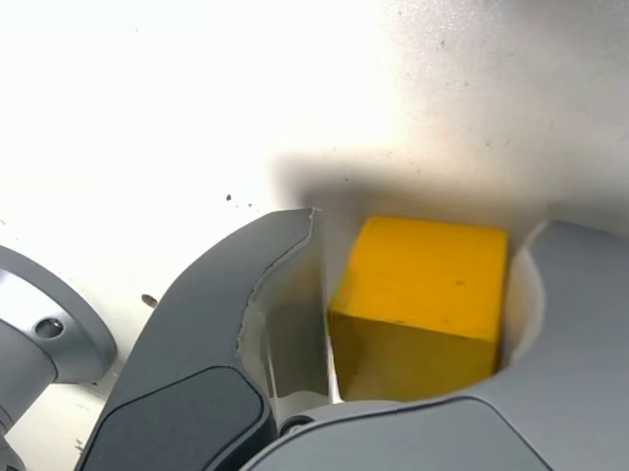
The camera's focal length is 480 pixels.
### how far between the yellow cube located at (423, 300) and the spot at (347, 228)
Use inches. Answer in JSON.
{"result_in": 1.8}

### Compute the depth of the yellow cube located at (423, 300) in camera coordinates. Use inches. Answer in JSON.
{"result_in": 4.4}

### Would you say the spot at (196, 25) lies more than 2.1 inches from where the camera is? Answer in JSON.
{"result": true}

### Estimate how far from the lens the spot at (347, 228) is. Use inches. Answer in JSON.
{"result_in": 6.0}

